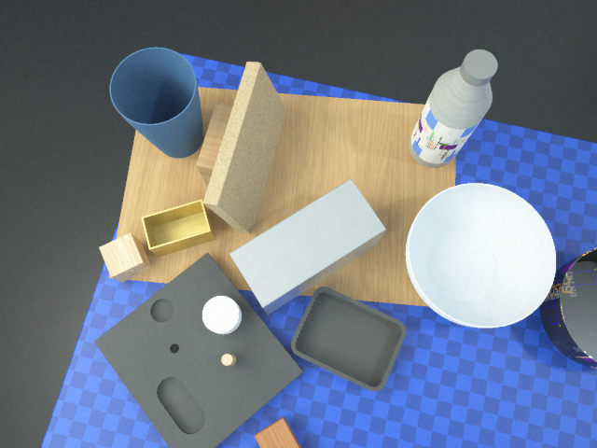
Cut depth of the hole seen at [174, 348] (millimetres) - 9 mm
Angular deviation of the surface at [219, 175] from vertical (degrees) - 75 deg
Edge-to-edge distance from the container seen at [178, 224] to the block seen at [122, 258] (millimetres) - 12 mm
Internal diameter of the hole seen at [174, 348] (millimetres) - 10 mm
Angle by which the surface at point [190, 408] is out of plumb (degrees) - 90 deg
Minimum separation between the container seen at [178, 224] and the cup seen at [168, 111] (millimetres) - 66 mm
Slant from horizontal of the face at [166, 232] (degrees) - 0 deg
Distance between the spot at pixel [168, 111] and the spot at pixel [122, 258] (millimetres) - 192 mm
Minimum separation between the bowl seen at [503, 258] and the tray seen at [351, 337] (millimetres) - 35 mm
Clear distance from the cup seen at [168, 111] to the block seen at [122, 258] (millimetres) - 103 mm
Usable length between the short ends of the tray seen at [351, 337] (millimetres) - 100 mm
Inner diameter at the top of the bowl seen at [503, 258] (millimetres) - 149 mm
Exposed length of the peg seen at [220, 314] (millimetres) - 25 mm
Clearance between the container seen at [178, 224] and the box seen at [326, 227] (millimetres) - 42 mm
